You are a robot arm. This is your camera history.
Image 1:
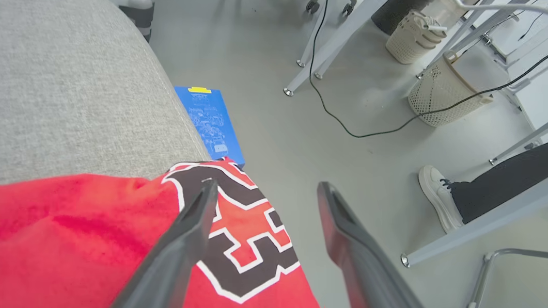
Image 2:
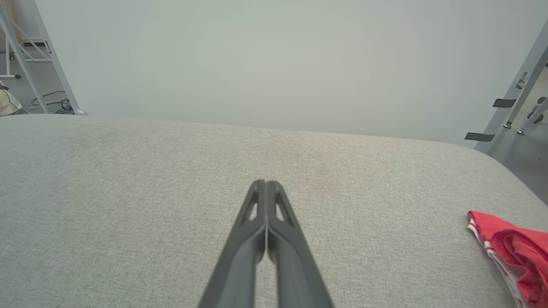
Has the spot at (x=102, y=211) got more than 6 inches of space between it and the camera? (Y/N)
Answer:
Y
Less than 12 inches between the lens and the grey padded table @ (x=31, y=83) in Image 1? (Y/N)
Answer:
Y
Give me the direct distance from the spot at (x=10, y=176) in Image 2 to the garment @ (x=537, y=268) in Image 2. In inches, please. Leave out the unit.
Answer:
24.0
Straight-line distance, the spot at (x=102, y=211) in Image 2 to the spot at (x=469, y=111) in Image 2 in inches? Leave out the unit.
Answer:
30.4
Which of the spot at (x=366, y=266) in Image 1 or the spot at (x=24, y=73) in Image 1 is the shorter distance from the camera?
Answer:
spot at (x=366, y=266) in Image 1
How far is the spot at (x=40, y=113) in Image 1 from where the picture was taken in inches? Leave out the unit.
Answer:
6.1
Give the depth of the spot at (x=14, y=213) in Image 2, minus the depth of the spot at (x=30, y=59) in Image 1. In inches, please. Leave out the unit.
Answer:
3.6
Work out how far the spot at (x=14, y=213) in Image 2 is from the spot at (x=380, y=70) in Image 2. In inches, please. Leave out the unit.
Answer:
27.4
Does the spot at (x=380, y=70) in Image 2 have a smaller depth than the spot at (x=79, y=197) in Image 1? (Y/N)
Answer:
N
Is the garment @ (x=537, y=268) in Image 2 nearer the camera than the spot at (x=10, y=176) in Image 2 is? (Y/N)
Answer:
Y
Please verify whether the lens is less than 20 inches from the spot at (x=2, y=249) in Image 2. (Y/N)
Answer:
Y
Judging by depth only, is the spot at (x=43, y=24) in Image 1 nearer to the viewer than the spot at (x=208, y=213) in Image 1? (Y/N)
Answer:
N
